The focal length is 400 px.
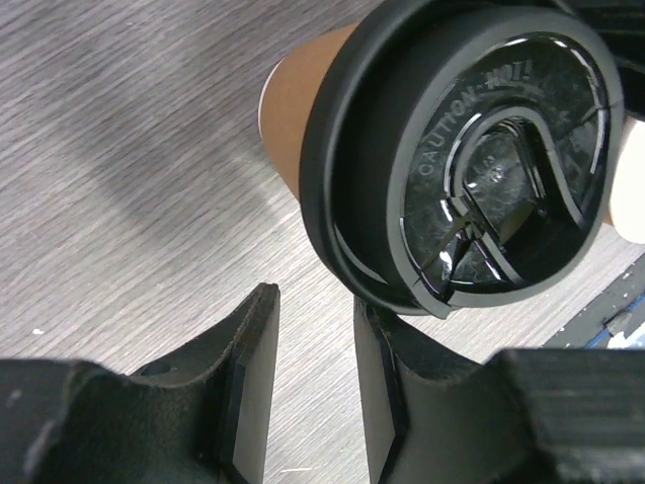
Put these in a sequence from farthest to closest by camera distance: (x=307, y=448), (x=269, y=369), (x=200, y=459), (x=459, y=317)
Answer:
(x=459, y=317), (x=307, y=448), (x=269, y=369), (x=200, y=459)

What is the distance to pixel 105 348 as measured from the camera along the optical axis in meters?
0.17

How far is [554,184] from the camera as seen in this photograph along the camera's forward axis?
0.321 ft

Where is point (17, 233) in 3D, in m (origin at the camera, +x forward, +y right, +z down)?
(0.144, -0.111, -0.003)

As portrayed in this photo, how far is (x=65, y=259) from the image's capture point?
0.507 feet

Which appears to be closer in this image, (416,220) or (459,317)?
(416,220)

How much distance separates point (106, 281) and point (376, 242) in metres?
0.13

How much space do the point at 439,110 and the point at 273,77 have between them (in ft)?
0.29

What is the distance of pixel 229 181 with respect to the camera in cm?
17.2

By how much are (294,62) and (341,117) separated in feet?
0.23

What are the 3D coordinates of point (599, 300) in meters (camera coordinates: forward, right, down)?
(0.375, 0.265, 0.056)

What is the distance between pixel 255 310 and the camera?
0.11 meters

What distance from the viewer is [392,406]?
0.234 ft

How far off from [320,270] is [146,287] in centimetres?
8.6

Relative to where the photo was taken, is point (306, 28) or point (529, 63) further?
point (306, 28)

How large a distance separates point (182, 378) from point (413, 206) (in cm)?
5.8

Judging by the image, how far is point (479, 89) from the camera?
84mm

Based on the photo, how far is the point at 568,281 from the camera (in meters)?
0.34

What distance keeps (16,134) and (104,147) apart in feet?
0.09

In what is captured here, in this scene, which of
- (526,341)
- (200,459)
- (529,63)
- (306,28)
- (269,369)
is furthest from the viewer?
(526,341)

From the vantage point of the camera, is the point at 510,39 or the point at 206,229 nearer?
the point at 510,39

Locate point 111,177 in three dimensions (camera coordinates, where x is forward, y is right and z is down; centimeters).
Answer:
(15.1, -8.0, -2.5)

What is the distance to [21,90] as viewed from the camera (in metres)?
0.13
